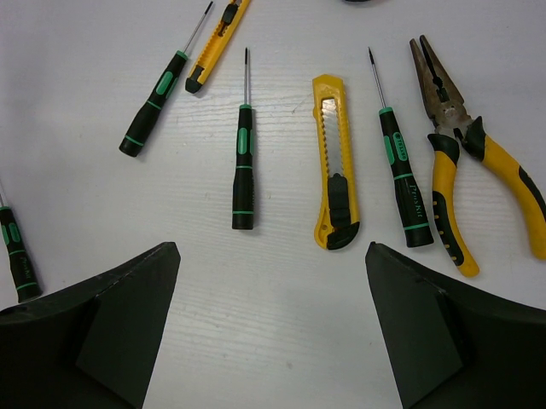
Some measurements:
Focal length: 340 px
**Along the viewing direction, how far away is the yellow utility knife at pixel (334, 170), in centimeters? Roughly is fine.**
24

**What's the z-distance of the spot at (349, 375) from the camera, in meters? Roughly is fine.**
0.24

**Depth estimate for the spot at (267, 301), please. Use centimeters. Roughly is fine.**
26

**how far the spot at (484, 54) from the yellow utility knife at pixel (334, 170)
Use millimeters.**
124

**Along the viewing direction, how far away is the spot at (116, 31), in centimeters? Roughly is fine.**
30

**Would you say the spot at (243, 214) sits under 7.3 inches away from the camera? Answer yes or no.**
No

